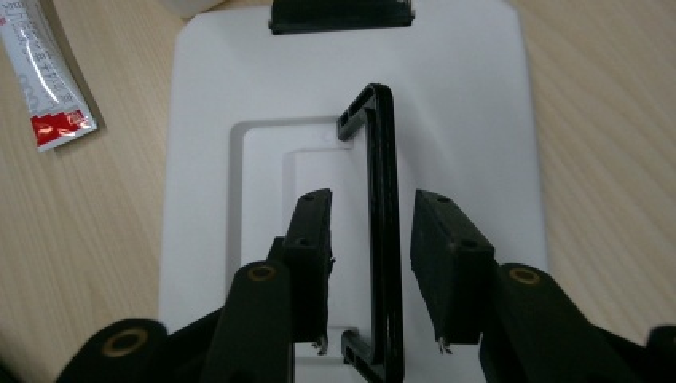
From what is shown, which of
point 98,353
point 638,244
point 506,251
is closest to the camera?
point 98,353

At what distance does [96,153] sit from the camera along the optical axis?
0.657 ft

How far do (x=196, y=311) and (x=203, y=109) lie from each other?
0.097 m

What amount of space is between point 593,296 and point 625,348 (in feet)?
0.445

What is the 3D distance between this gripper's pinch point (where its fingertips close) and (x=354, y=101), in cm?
4.1

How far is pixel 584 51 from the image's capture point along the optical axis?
0.613ft

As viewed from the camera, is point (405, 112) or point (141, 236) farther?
point (141, 236)

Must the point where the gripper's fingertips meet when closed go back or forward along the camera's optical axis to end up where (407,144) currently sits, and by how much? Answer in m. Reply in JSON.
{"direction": "forward", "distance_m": 0.049}

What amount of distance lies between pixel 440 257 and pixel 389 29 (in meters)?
0.130

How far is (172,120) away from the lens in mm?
171

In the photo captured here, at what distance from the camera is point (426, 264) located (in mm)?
88

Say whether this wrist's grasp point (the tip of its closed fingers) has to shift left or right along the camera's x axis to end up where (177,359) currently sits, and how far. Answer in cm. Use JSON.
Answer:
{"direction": "left", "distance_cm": 3.7}

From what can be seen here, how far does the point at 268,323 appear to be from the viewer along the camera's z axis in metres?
0.057

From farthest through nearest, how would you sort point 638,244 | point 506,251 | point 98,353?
point 638,244, point 506,251, point 98,353

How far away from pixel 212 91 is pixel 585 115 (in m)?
0.194

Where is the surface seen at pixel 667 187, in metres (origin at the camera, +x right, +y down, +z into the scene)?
(0.167, -0.002, 0.174)

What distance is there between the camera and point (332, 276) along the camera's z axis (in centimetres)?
15.7

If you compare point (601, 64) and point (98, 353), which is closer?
point (98, 353)

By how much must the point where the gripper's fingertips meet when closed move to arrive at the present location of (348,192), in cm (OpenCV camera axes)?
(-0.4, -0.6, 4.9)

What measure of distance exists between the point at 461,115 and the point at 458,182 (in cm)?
3.2

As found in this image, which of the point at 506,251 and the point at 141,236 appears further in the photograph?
the point at 141,236

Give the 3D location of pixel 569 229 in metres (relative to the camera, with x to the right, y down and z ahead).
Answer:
(0.118, 0.019, 0.175)

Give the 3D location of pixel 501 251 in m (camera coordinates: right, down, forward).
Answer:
(0.071, 0.026, 0.151)

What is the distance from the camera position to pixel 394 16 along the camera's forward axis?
166 mm

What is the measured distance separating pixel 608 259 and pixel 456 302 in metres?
0.149

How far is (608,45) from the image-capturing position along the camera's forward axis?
0.186 metres

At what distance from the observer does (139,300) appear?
18.7 centimetres
